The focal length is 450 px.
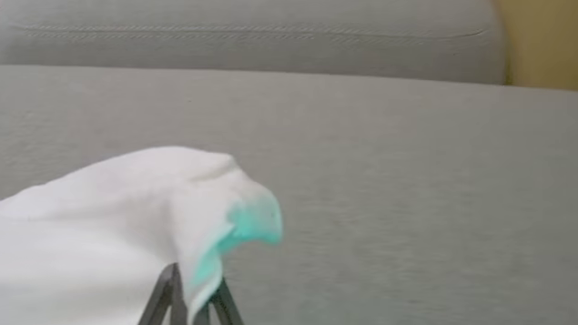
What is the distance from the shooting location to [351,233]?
0.22m

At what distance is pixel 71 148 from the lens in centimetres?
24.5

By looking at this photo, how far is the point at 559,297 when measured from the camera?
20.9 cm

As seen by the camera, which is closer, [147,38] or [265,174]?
[265,174]

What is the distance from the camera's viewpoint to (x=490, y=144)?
0.948 ft

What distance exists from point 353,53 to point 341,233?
298mm

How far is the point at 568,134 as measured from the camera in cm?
30.7

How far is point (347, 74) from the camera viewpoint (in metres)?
0.48

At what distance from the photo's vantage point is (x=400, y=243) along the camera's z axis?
0.22 meters

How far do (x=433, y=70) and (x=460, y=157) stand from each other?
0.24 metres

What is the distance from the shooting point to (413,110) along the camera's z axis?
0.31 meters

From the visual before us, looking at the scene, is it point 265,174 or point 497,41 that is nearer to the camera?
point 265,174

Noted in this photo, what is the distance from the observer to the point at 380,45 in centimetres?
48.5

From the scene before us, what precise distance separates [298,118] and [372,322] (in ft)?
0.46

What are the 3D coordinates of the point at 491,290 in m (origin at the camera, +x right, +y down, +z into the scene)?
(0.085, 0.055, 0.206)

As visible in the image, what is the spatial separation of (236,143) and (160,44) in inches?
9.80

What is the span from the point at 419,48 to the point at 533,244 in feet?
0.98

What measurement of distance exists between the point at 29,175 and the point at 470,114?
0.26m

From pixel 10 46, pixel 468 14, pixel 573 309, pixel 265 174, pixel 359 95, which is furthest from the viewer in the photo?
pixel 468 14

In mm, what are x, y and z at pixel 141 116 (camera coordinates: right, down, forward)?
(-91, -29, 277)

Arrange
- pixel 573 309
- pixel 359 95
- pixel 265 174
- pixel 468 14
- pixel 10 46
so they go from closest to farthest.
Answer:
pixel 573 309 → pixel 265 174 → pixel 359 95 → pixel 10 46 → pixel 468 14

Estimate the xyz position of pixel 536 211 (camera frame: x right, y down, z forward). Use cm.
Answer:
(11.9, 2.6, 24.9)

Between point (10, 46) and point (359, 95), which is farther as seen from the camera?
point (10, 46)
